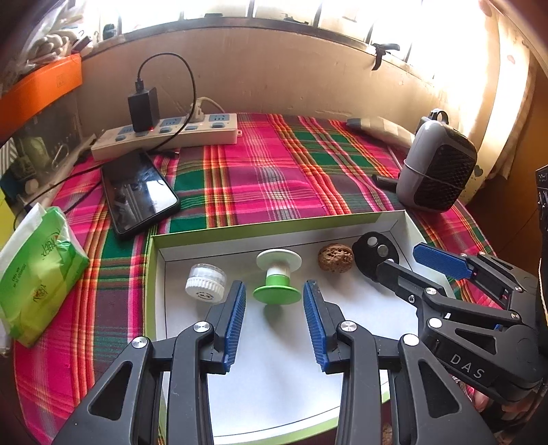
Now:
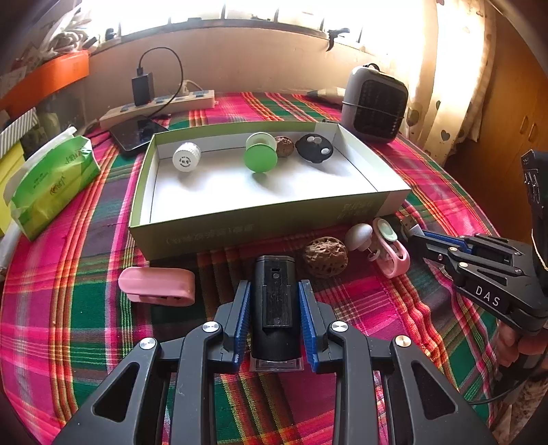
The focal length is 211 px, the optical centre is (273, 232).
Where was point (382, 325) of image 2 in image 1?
out of view
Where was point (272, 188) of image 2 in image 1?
hidden
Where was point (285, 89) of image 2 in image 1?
[321, 112]
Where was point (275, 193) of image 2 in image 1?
hidden
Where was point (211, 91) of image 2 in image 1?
[233, 116]
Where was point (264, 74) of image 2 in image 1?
[297, 92]
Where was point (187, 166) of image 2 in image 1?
[208, 299]
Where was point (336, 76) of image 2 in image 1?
[380, 101]
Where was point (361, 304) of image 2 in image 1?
out of view
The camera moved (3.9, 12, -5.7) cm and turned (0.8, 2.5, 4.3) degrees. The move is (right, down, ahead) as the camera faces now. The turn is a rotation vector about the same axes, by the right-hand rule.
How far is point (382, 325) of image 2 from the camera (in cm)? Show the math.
Same point in image 1: out of view, so can't triangulate
Estimated depth ≈ 12.2 cm
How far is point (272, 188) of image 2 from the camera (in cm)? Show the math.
Same point in image 1: hidden, so can't triangulate
Estimated depth ≈ 19.8 cm
